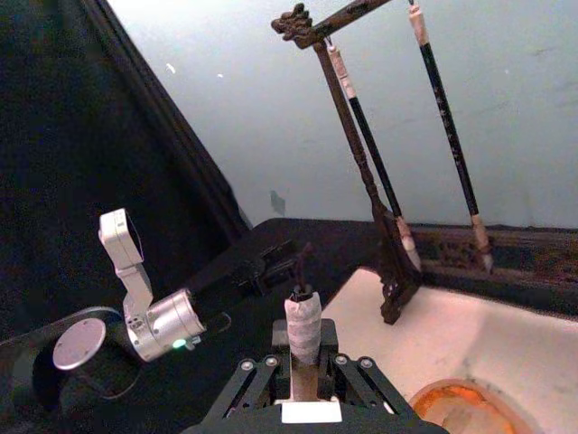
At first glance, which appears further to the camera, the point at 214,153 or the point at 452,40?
the point at 214,153

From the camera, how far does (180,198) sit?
3.217ft

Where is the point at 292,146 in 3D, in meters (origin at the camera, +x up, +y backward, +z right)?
(0.147, -0.732, 0.011)

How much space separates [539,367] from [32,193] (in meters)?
0.957

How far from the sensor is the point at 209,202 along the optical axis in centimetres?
102.0

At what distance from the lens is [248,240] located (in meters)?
0.907

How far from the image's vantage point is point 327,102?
0.602m

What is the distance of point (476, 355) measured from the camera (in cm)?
35.2

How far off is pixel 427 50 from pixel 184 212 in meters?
0.827

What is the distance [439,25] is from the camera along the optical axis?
0.413 meters

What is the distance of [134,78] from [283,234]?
21.92 inches

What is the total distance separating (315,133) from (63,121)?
60.5 centimetres

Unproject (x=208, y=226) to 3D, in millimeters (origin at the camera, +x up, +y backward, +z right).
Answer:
(-26, -1025, -227)

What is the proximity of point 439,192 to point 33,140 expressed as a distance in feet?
2.807

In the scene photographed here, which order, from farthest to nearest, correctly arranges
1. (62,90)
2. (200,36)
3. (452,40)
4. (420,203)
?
(62,90) > (200,36) > (420,203) > (452,40)

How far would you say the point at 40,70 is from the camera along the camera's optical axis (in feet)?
2.632

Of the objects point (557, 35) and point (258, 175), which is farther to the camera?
point (258, 175)

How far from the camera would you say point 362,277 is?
0.540 metres

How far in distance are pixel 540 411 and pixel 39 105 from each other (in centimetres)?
101.3

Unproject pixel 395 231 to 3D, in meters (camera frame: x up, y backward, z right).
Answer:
(-0.016, -0.408, 0.124)

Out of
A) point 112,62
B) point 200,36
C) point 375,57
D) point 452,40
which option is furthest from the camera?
point 112,62

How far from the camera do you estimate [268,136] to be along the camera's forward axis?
30.26 inches

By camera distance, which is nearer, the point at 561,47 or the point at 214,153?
the point at 561,47
